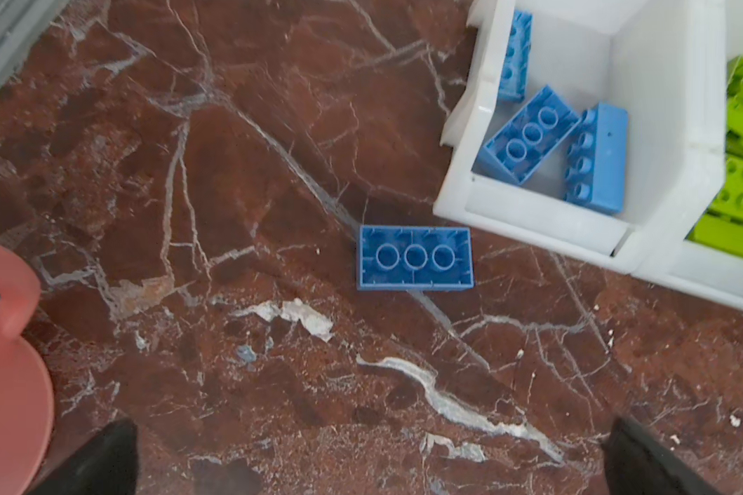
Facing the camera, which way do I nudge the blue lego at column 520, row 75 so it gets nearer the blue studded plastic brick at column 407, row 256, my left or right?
Right.
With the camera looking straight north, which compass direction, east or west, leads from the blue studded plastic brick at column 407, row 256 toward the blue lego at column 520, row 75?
East.
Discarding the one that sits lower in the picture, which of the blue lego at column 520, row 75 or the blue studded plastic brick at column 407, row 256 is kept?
The blue lego.
